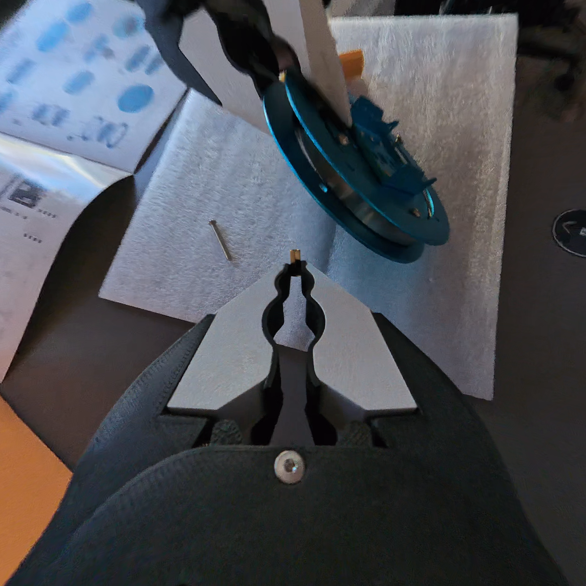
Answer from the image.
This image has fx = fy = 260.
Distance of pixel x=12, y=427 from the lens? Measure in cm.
18.4 cm
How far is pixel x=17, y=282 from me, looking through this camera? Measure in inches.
8.5 in
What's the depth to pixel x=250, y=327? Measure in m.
0.090 m
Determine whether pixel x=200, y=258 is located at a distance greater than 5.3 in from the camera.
yep
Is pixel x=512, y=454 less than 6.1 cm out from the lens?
nope
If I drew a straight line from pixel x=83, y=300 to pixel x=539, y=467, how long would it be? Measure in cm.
32.1 cm
